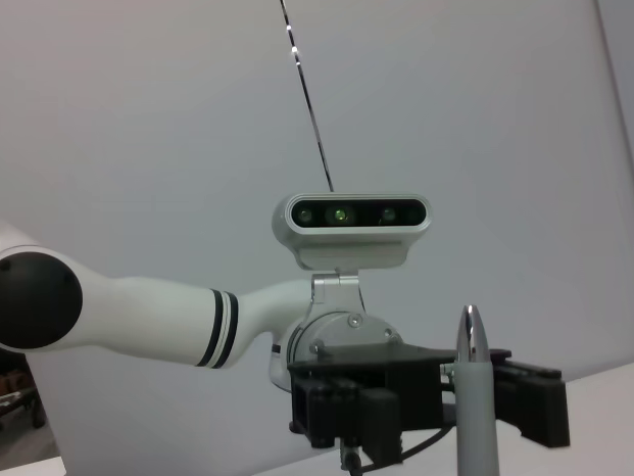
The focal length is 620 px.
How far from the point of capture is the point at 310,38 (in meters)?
0.763

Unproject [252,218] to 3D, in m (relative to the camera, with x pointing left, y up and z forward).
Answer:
(0.080, 0.025, 0.765)

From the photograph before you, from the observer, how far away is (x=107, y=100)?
73.7 centimetres

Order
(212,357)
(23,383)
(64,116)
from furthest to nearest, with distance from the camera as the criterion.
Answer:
(23,383) → (64,116) → (212,357)

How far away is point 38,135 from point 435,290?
1.694ft

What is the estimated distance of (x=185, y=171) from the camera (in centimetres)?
75.2

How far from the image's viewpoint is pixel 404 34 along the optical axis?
0.771m

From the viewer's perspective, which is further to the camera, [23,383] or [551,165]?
[23,383]

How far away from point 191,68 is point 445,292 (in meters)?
0.421

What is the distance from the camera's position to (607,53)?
2.585 ft

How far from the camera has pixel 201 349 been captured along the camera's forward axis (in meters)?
0.452

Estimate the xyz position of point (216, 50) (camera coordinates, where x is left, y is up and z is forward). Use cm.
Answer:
(12.0, 22.5, 74.9)

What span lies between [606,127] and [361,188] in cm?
32.5

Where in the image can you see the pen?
[476, 403]

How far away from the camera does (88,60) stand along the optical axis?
732mm

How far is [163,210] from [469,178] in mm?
383

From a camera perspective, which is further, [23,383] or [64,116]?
[23,383]

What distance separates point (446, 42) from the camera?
775mm
